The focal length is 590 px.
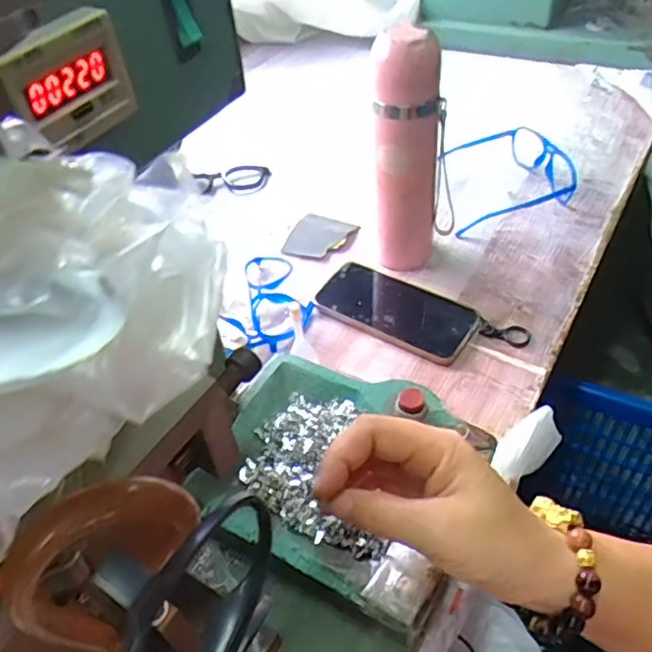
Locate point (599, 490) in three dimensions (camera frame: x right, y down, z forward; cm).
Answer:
(51.3, 30.8, 110.6)

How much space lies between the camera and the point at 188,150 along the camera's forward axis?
117.6cm

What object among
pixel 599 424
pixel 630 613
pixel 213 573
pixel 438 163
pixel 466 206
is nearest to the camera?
pixel 630 613

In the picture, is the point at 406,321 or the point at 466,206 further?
the point at 466,206

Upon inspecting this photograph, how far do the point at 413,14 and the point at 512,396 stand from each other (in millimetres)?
669

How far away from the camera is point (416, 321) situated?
59.8cm

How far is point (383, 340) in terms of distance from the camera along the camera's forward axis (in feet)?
1.913

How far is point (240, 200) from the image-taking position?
795 mm

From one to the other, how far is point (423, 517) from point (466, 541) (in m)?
0.022

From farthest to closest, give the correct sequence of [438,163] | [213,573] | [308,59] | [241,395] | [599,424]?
[308,59] > [599,424] > [438,163] > [241,395] > [213,573]

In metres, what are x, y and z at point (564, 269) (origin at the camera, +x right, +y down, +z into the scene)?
(0.257, -0.061, 0.638)

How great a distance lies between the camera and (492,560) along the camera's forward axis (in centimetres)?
27.9

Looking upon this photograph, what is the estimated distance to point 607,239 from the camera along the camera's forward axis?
67.2 centimetres

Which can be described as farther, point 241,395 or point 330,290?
point 330,290

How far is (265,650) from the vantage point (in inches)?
9.20

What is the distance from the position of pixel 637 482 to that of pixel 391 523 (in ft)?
3.027

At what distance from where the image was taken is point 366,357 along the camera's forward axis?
584 millimetres

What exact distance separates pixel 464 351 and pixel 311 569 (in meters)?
0.277

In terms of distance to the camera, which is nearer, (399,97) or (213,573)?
(213,573)

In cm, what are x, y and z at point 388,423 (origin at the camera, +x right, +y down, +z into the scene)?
(3.3, 5.1, 30.7)

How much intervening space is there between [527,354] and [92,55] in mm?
467

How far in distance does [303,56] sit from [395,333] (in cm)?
76.6

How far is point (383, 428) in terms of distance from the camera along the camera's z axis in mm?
305
